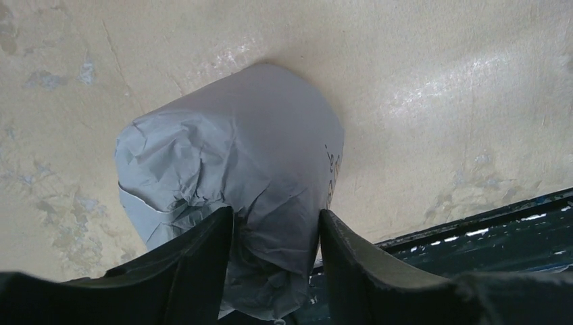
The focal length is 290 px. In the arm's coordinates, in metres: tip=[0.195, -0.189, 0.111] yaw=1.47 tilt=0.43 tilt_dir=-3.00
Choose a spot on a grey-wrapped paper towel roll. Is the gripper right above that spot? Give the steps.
Grey-wrapped paper towel roll: pixel (237, 147)
Where the gripper would land: (275, 212)
Offset right in the picture: about -0.013 m
Offset up in the picture: about 0.041 m
Picture right, in the arm's axes = (cos(yaw), sin(yaw)) = (cos(1.47), sin(1.47)) = (0.101, 0.995)
Picture up, in the arm's axes = (-sin(yaw), cos(yaw)) = (-0.995, 0.101)
Move = offset right * picture right + offset up * picture up = -0.013 * (0.101, 0.995) + 0.041 * (-0.995, 0.101) = (-0.042, -0.009) m
Target = tip + move = (0.195, -0.189) + (-0.042, -0.009) = (0.153, -0.198) m
Length of the move = sqrt((-0.042)^2 + (-0.009)^2) = 0.043 m
Lined up (within 0.02 m)? 0.043 >= 0.02, so no
